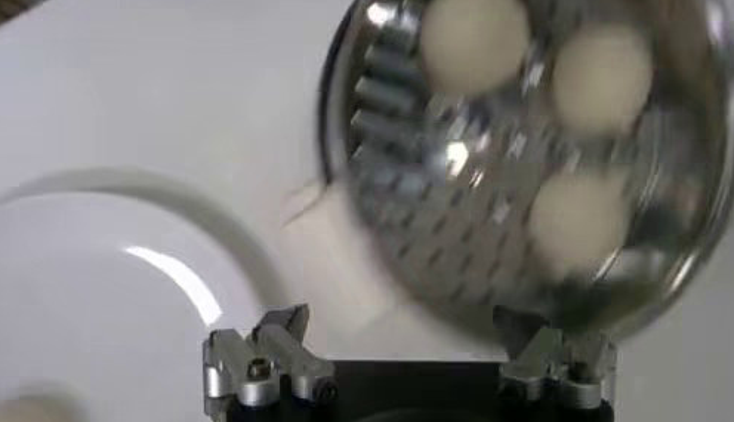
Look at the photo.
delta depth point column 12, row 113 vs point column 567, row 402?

0.27 m

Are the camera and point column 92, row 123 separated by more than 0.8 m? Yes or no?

No

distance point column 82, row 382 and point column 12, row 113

0.24 m

